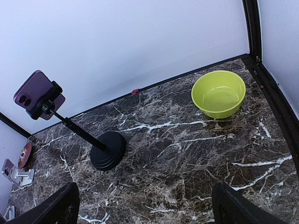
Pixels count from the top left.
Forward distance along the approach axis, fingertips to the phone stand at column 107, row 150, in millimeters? 250 millimeters
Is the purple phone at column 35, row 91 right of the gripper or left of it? Left
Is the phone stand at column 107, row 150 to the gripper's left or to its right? Left
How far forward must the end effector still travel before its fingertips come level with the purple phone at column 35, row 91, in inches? 6.5 inches
